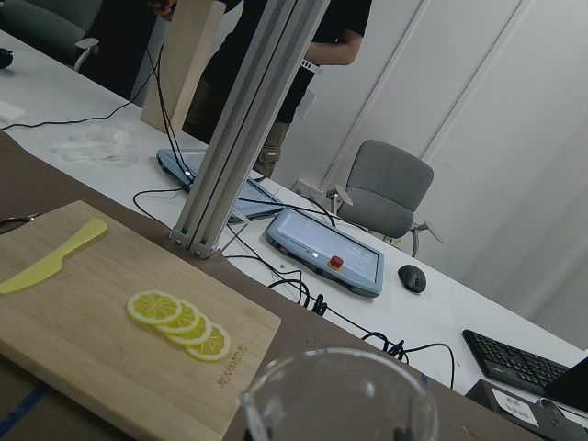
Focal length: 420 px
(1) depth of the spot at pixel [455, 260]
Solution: about 2559 mm
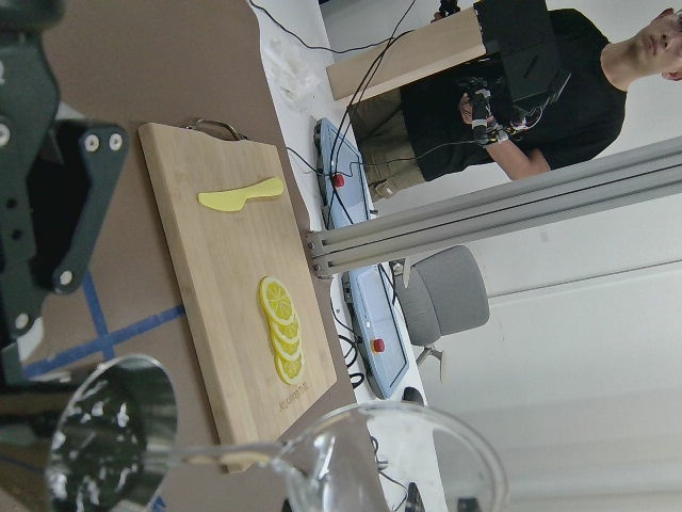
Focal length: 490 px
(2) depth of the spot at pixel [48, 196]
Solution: about 163 mm
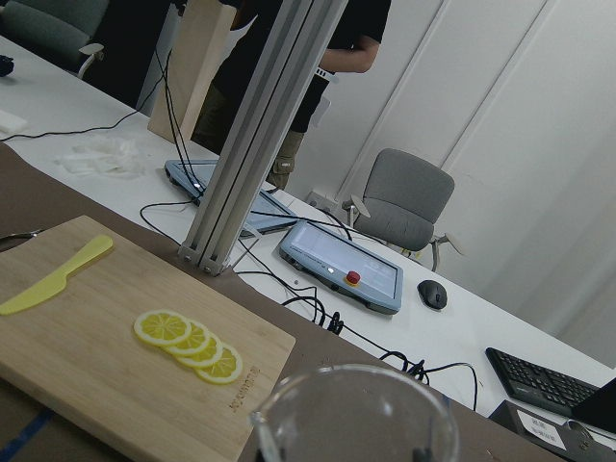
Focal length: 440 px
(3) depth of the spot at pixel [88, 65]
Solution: about 2176 mm
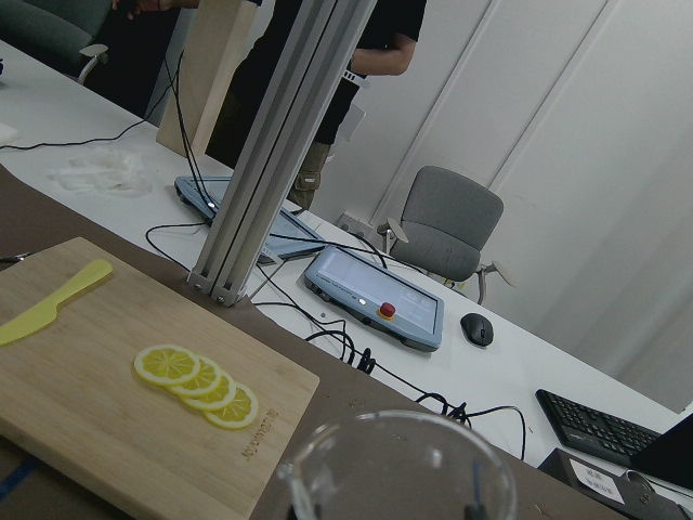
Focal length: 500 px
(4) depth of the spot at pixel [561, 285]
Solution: about 2488 mm
